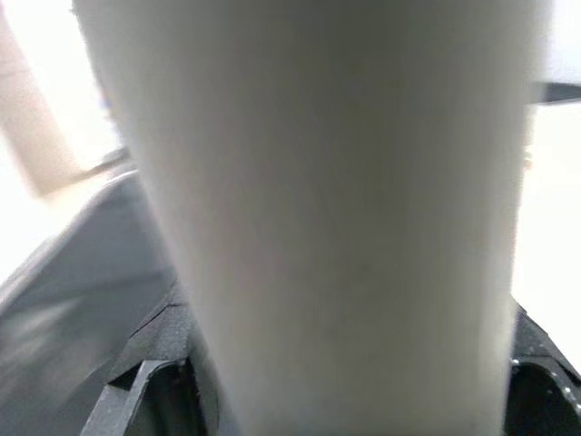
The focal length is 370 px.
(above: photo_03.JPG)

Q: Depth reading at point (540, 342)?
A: around 65 mm
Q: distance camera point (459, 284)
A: around 48 mm
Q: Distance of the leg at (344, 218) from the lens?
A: around 44 mm
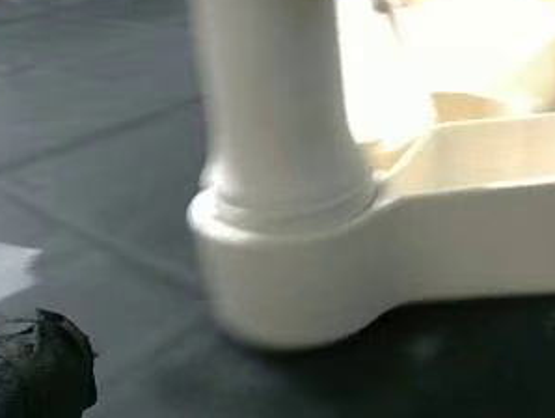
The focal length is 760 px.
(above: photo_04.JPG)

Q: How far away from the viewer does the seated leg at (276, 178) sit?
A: around 208 mm
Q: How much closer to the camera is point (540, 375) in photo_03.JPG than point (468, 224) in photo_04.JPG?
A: 152 mm
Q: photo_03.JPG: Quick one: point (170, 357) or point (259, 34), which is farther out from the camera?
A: point (170, 357)
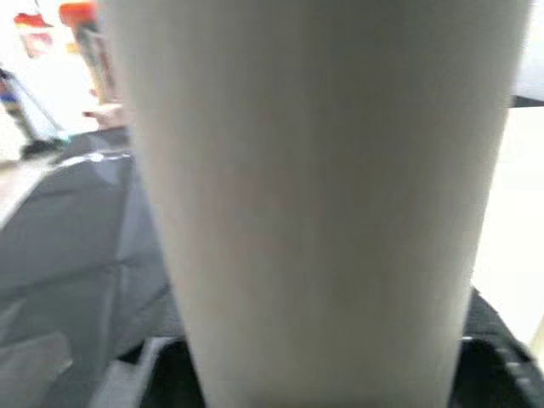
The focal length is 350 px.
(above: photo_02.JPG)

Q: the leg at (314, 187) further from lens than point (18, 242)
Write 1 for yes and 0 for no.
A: 0
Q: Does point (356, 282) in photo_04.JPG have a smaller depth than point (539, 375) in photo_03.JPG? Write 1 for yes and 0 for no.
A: 0
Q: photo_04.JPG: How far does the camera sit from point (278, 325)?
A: around 221 mm
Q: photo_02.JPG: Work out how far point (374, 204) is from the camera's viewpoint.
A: around 44 mm
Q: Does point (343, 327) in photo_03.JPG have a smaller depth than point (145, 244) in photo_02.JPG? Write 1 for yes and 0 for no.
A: 1
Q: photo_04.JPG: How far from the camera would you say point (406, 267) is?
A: around 228 mm
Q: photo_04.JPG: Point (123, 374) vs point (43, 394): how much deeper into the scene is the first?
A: around 141 mm
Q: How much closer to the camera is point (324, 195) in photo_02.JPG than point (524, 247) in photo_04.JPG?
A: 168 mm
